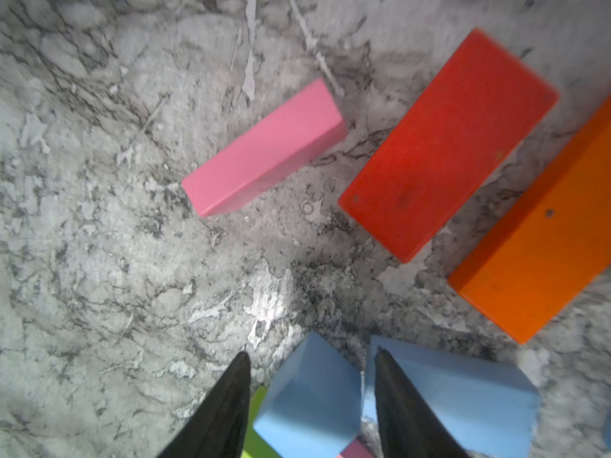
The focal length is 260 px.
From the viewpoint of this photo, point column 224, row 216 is 12.8 centimetres away.
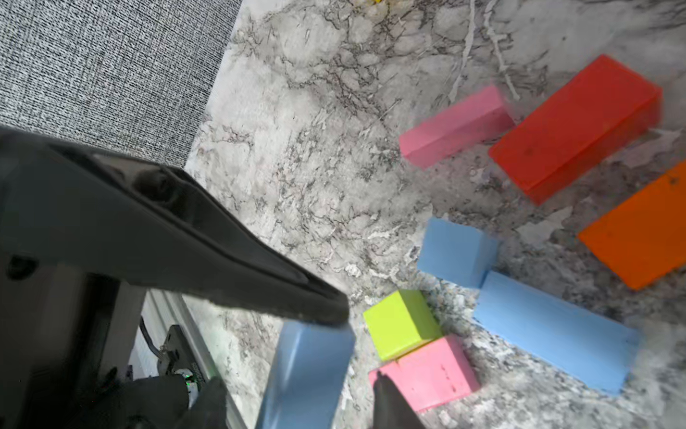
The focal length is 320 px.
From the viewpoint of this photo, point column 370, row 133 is 28.4 centimetres away.
